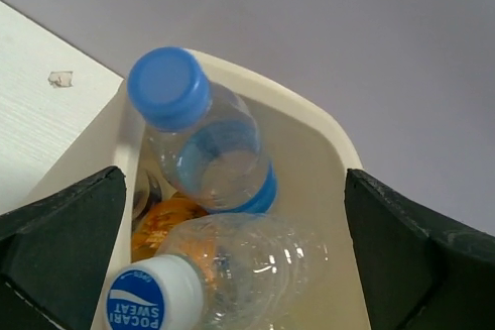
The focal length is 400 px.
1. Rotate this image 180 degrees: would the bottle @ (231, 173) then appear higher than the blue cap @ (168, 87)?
Yes
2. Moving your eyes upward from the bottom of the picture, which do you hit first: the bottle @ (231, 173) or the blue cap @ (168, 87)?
The bottle
